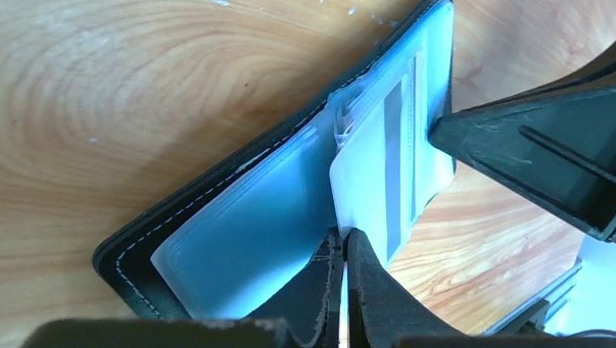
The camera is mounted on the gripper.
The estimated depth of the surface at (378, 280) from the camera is 4 in.
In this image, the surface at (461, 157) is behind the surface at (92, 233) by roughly 3 in.
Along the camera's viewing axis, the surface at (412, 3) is 7 in out.
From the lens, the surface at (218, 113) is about 5 in away.
